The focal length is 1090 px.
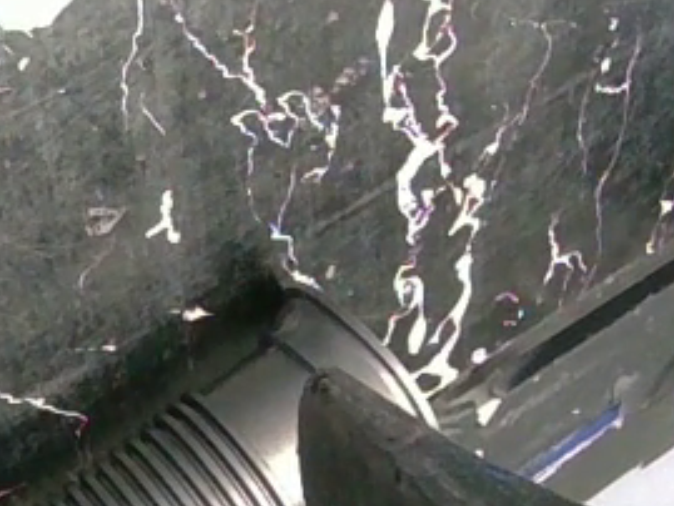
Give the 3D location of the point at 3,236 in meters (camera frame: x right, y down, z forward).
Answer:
(-0.069, -0.003, 0.217)

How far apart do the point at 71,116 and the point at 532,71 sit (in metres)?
0.149

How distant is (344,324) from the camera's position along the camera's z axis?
0.269 meters

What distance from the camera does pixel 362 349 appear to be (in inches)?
10.48

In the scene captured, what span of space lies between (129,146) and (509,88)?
0.412ft

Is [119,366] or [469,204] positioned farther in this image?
[469,204]

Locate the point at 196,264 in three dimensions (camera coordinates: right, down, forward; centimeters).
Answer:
(-3.5, 0.3, 26.4)

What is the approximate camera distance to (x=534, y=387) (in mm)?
436

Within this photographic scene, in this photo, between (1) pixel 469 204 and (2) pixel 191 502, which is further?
(1) pixel 469 204

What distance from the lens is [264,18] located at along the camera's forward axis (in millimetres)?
236

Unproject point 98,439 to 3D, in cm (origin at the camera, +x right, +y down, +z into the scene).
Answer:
(-6.1, 4.9, 27.5)

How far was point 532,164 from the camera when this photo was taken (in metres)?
0.344

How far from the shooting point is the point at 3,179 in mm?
209

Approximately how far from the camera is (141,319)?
0.856 ft

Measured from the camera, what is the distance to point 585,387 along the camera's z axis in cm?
46.6

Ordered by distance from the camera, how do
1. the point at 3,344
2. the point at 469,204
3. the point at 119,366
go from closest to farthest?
the point at 3,344 < the point at 119,366 < the point at 469,204

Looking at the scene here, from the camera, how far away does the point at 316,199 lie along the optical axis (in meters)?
0.282

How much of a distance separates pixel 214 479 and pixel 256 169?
74mm

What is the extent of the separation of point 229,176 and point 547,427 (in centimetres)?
25.4

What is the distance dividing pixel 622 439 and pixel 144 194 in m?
0.345

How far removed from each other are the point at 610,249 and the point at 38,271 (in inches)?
9.45

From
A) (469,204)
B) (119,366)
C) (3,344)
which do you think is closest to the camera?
(3,344)
